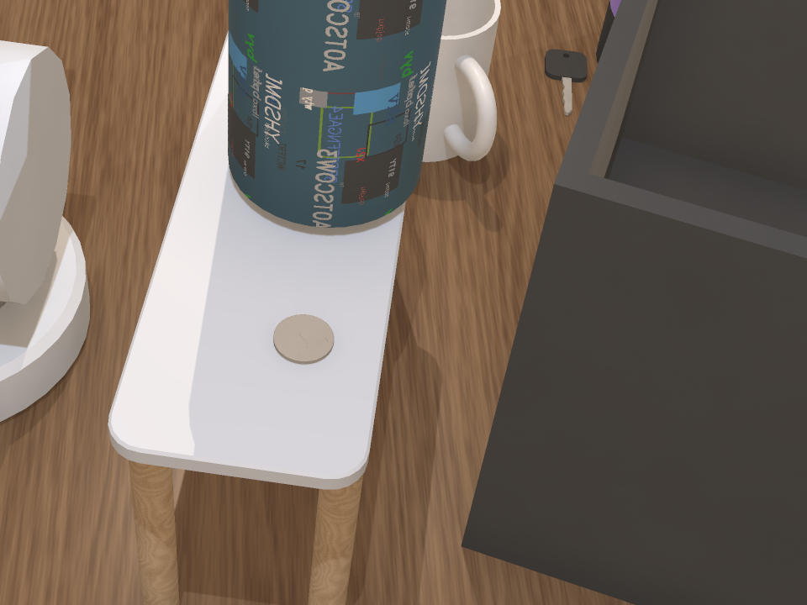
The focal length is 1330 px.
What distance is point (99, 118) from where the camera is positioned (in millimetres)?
736

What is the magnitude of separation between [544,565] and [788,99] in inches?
11.83

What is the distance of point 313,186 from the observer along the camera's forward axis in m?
0.464

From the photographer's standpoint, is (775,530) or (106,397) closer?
(775,530)

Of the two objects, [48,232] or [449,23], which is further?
[449,23]

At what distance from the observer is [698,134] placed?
0.747 meters

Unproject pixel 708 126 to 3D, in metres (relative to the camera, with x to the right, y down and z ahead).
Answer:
(0.170, -0.098, 0.741)

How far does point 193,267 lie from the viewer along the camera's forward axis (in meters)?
0.468

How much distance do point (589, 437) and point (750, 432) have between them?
0.061m

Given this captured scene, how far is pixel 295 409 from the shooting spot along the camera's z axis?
0.432 metres

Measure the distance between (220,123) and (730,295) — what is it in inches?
8.26

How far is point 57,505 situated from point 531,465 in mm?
207

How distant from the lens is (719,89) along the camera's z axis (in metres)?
0.721

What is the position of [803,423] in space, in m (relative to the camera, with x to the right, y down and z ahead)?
(0.137, 0.041, 0.458)

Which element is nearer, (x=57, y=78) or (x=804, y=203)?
(x=57, y=78)

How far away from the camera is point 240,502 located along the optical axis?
58.4 centimetres

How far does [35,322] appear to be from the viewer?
594 mm

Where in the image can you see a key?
(566, 71)
